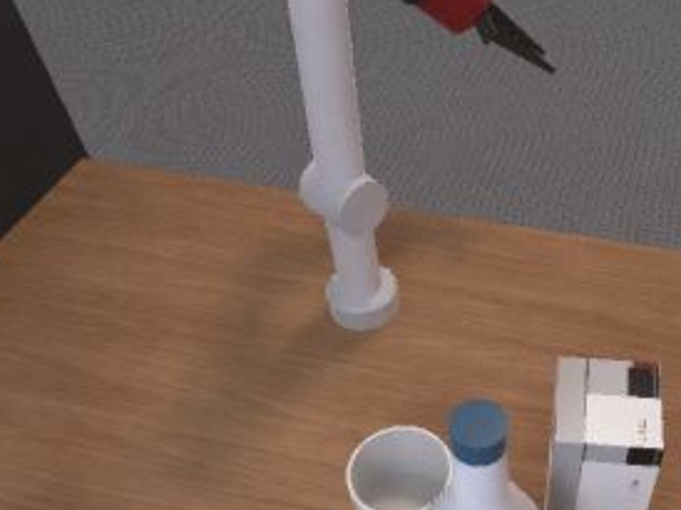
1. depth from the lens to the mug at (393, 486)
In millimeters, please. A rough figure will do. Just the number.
680
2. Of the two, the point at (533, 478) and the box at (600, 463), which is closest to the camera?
box at (600, 463)
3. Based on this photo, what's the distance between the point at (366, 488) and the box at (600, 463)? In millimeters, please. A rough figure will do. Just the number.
262
